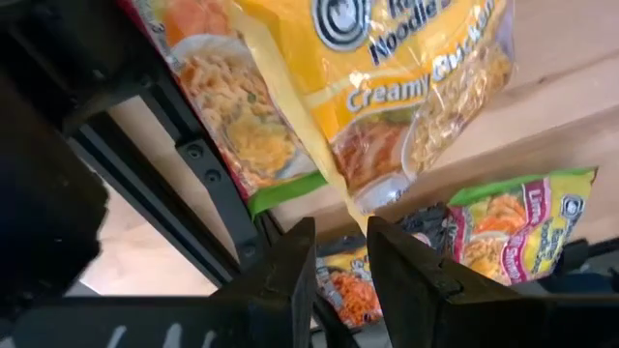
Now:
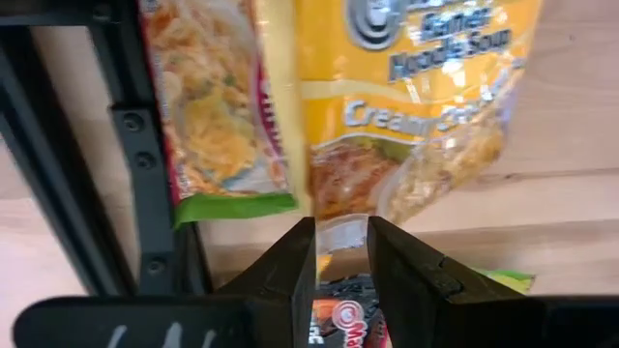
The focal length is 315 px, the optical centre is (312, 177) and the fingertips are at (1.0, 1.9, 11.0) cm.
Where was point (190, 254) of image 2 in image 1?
[270, 233]
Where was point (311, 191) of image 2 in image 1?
[340, 171]
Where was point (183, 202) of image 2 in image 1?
[252, 198]
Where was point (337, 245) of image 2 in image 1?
[376, 203]
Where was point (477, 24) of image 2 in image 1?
out of view
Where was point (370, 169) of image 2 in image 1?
[384, 137]
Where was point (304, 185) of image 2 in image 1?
[334, 168]
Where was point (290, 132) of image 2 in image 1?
[310, 135]
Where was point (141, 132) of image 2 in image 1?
[203, 156]
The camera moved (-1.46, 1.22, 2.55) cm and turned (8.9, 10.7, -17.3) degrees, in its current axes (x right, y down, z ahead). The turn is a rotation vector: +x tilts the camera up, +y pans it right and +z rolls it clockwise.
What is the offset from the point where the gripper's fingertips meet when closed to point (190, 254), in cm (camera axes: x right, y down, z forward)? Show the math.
In image 1: (270, 233)
Lens distortion: small
With the camera's turn undone = (270, 233) rotated by (-8.9, -10.7, 17.3) degrees = (182, 263)
Shift in y = 263 - 254 = 9 px, too small to triangulate
Depth ~ 19.0 cm
Right of the camera = (x - centre x) * depth / focal length = (190 - 312) * 19.0 / 315 = -7.4 cm
Down from the camera = (y - centre y) * depth / focal length = (254 - 177) * 19.0 / 315 = 4.6 cm
From the fingertips = (right, down, depth) - fingertips = (-7.4, 4.6, 19.0) - (1.0, 1.9, 11.0) = (-8.4, 2.7, 8.0) cm
If I closed now, would that point be between the fingertips? no
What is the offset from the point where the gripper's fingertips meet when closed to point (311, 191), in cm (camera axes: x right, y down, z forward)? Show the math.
In image 1: (340, 171)
Lens distortion: small
With the camera's turn undone = (340, 171) rotated by (-8.9, -10.7, 17.3) degrees = (275, 219)
Shift in x = 275 - 311 = -36 px
Pixels from centre = 275 - 312 = -37 px
Depth = (focal length * move right - pixels from centre * move ahead) / shift = (315 * (-1.46) - (-37) * 2.55) / (-36) = (-459.9 - (-94.35)) / (-36) = -365.55 / (-36) = 10.2 cm
Right of the camera = (x - centre x) * depth / focal length = (311 - 312) * 10.2 / 315 = 0.0 cm
Down from the camera = (y - centre y) * depth / focal length = (191 - 177) * 10.2 / 315 = 0.5 cm
From the fingertips = (right, down, depth) - fingertips = (0.0, 0.5, 10.2) - (1.0, 1.9, 11.0) = (-1.0, -1.4, -0.8) cm
If I closed now, would that point be between the fingertips? maybe
